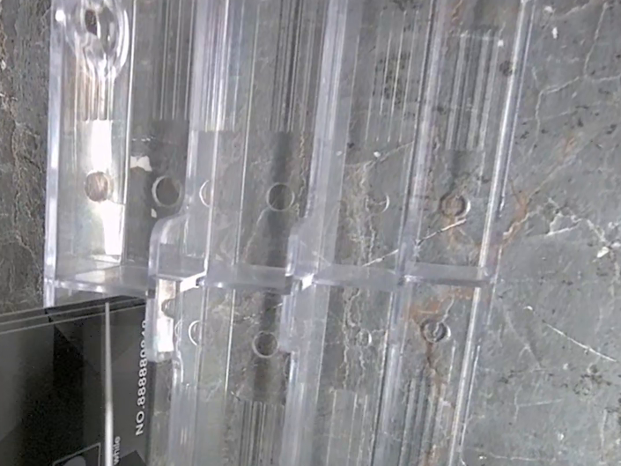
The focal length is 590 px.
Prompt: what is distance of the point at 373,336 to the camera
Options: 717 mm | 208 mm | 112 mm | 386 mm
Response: 208 mm

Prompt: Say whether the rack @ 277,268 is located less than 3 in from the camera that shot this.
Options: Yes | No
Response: No

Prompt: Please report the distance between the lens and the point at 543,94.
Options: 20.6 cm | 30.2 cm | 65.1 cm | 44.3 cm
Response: 20.6 cm

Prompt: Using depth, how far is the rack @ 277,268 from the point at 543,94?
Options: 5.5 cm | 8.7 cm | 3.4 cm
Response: 8.7 cm

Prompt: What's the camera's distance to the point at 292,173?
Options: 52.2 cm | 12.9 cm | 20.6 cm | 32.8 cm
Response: 20.6 cm

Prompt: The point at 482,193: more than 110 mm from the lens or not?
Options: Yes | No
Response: Yes

